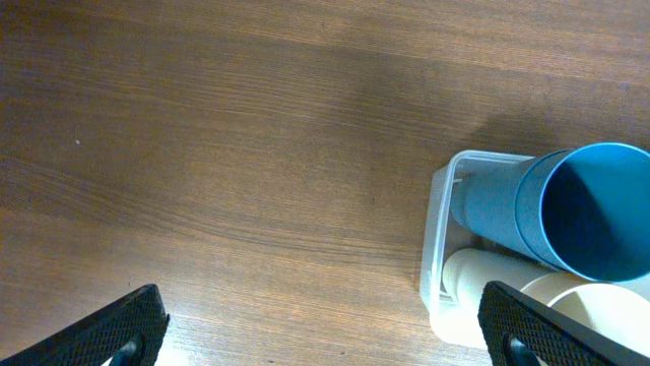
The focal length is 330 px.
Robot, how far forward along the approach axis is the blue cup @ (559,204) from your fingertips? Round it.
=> Around 0.19 m forward.
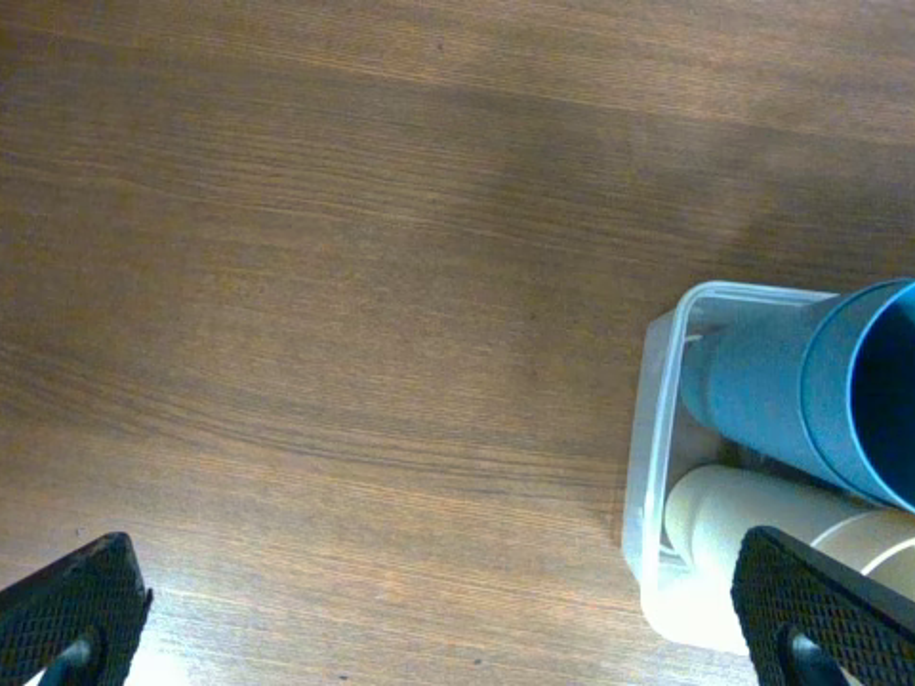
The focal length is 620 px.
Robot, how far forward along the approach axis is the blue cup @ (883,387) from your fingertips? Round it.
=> Around 0.19 m forward.
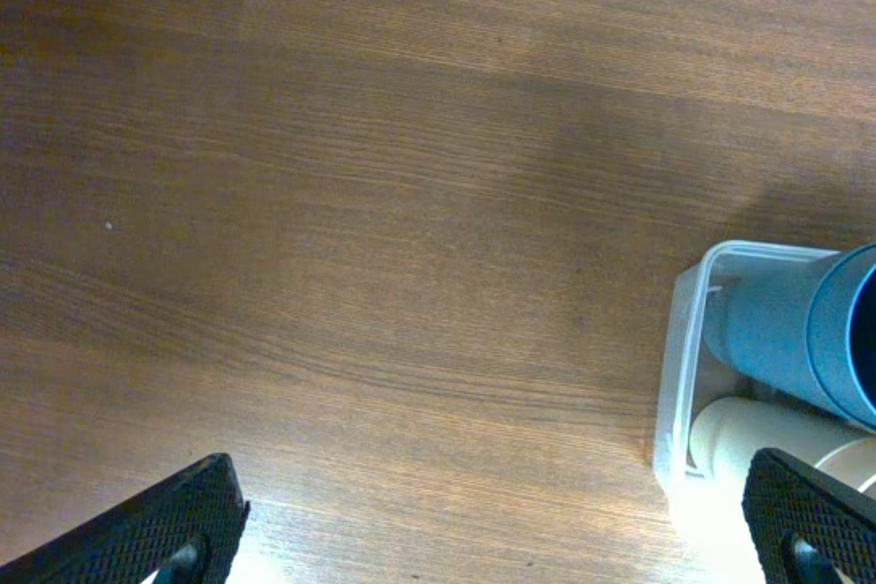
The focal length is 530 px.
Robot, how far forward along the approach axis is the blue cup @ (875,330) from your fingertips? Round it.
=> Around 0.19 m forward.
